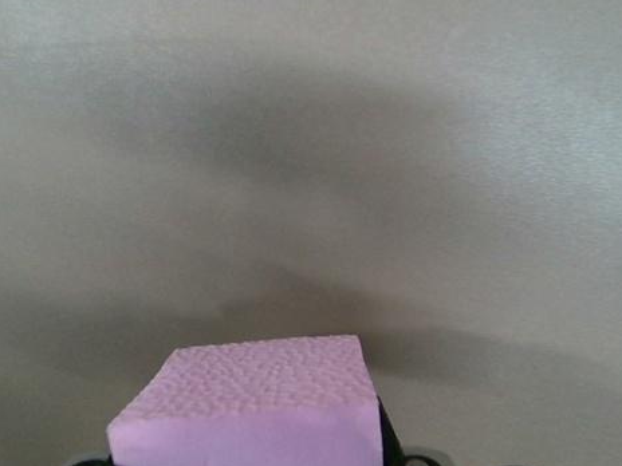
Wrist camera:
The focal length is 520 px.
Give the 3D distance separating the surface at x=448, y=376 and the surface at x=154, y=154. [m] Use a full sentence.

A straight line from the surface at x=448, y=376 to the surface at x=154, y=154 would be 0.148 meters long.

Give the depth of the surface at x=333, y=417 relative to the camera. [m] Use a full sentence.

The surface at x=333, y=417 has a depth from the camera of 0.112 meters.

Tell me the distance from the camera to the surface at x=154, y=154. [m] Use a full sentence.

From the lens, the surface at x=154, y=154 is about 0.214 meters away.

